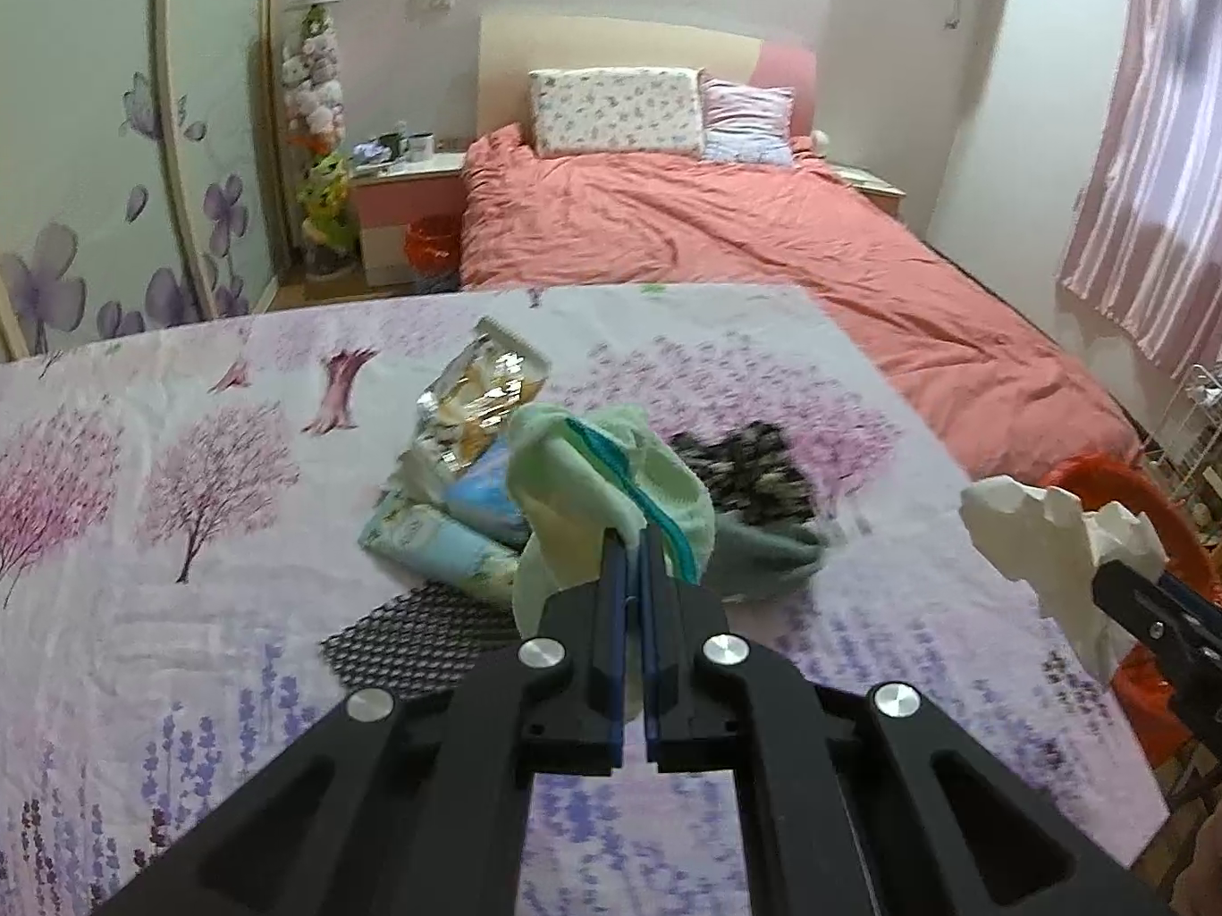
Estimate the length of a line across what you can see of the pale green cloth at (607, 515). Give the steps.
Real span ≈ 4.8 cm
Opposite edges: (527, 520), (713, 510)
Span in pixels = √((713 - 527)² + (520 - 510)²) = 186 px
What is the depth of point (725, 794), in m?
0.184
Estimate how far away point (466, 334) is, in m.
0.418
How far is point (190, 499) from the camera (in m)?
0.257
